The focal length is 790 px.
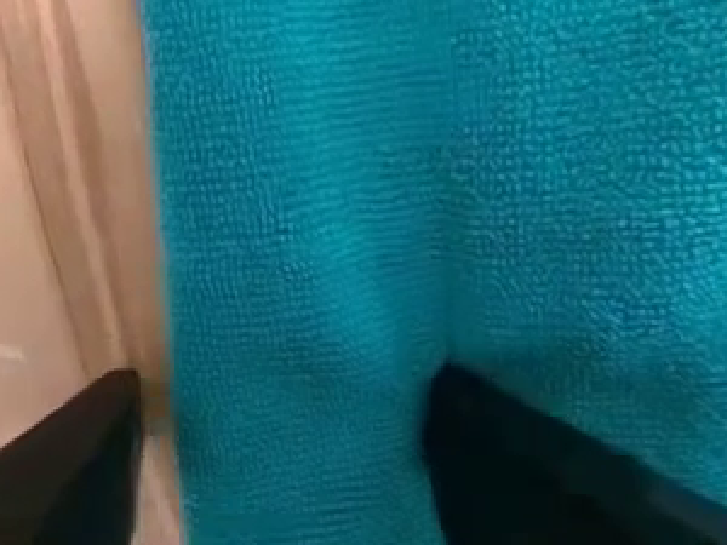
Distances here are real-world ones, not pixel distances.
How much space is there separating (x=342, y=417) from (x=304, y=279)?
1.8 cm

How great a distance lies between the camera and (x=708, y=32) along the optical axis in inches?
3.64

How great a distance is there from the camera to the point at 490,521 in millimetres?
89

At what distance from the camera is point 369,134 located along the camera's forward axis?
0.294ft

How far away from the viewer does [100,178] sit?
8.9 centimetres

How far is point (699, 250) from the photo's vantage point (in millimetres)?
96

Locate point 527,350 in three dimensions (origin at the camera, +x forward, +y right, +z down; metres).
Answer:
(0.097, 0.019, 0.009)

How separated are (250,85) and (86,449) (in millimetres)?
42

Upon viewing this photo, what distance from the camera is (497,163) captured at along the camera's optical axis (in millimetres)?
92

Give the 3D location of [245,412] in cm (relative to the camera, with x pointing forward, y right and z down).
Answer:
(9.2, -1.4, 1.7)

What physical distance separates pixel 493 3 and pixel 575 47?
0.010 m

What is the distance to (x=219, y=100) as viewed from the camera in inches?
3.33

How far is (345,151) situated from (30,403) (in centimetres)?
4.9

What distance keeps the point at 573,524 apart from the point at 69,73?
70mm

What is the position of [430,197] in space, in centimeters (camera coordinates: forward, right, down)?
(9.3, 0.7, -0.9)

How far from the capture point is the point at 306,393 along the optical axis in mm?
93

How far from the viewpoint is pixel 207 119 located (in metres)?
0.085

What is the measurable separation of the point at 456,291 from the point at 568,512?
29 mm
